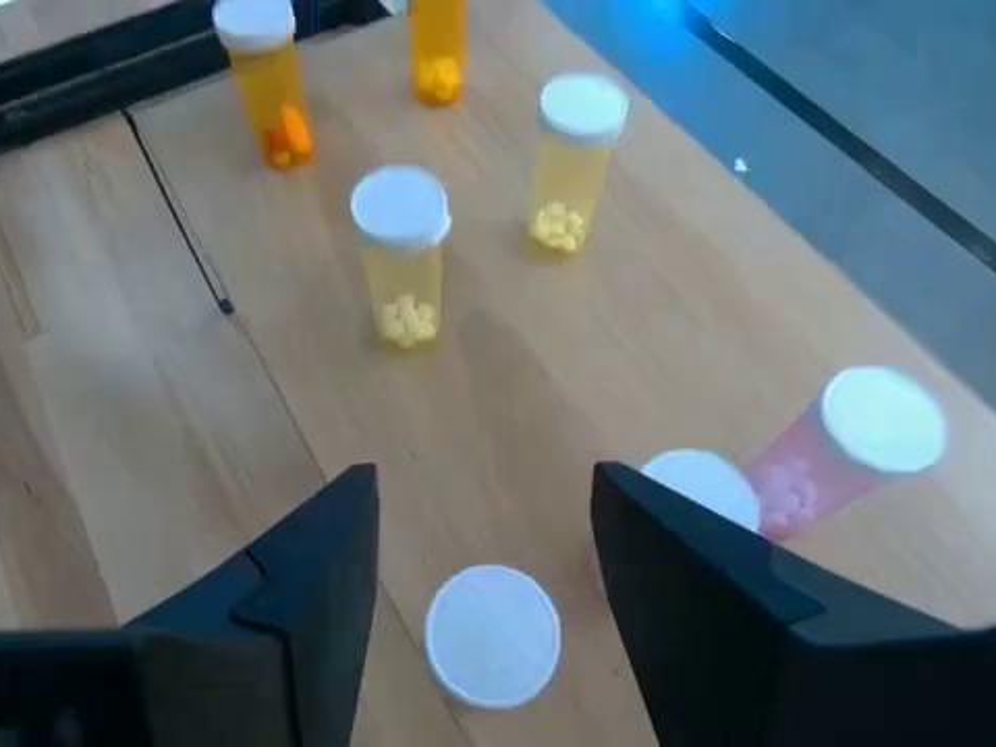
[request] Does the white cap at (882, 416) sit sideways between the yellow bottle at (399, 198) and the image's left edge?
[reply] No
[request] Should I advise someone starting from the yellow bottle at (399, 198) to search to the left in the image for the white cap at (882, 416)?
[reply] No
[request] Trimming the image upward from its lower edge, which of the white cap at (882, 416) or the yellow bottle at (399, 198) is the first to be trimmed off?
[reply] The white cap
